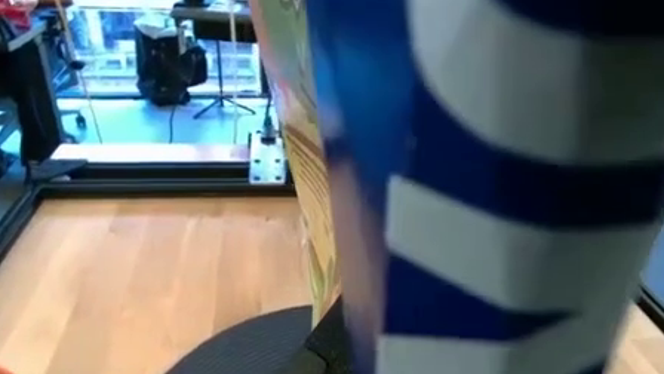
Which is further off, pixel (230, 371) or pixel (165, 198)? Tell me briefly.
Answer: Pixel (165, 198) is farther.
How far is pixel (165, 198) located from pixel (230, 371)? (in millimeters) No need to be exact. Tell me briefly.
Answer: About 332 millimeters apart.
How far does the camera sit from pixel (269, 215)? (in millimeters) No need to be exact. Tell me briefly.
Answer: I'd say 660 millimeters.
how far is pixel (122, 95) from pixel (227, 352) in real life
(in millimeters) No need to be exact. Tell me briefly.
Answer: ~3345 millimeters
Farther one, pixel (227, 352) or pixel (205, 172)? Tell me briefly.
Answer: Pixel (205, 172) is more distant.
depth from camera for pixel (224, 177)
(in millimeters) No need to be exact. Tell me briefly.
Answer: Its depth is about 719 millimeters.
Where along the depth axis is pixel (122, 95), counting from the camera? (in millimeters) No need to be exact. Tell me briefly.
Answer: It's roughly 3385 millimeters from the lens.
distance pixel (205, 172) and pixel (269, 215)
(in millimeters) No need to be exact. Tell me briefly.
Answer: About 136 millimeters.
